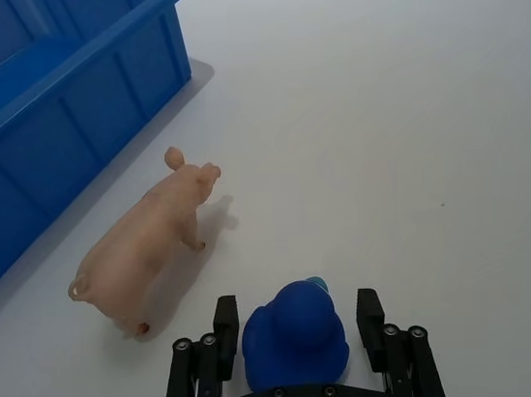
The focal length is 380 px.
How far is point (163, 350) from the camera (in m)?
0.184
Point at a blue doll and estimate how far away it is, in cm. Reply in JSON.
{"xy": [297, 342], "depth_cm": 15.4}
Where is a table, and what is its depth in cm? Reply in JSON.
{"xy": [414, 122], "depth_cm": 27.0}
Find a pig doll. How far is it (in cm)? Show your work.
Position in the image: (137, 251)
Edge pixels: (103, 313), (203, 165)
Size in pixels = √((203 − 103)² + (313 − 165)²) = 179 px
Physical size ≈ 8.4 cm
Depth = focal length × physical size ÷ size in pixels = 380 × 8.4 ÷ 179 = 17.8 cm
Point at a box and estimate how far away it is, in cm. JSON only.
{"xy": [84, 49], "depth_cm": 20.9}
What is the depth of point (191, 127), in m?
0.275
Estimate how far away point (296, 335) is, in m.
0.153
